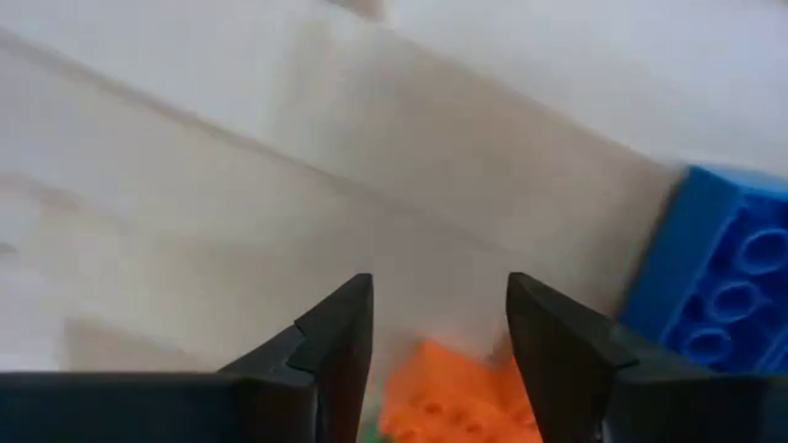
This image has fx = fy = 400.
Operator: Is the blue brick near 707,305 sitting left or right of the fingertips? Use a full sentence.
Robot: In this image, the blue brick near 707,305 sits on the gripper's right.
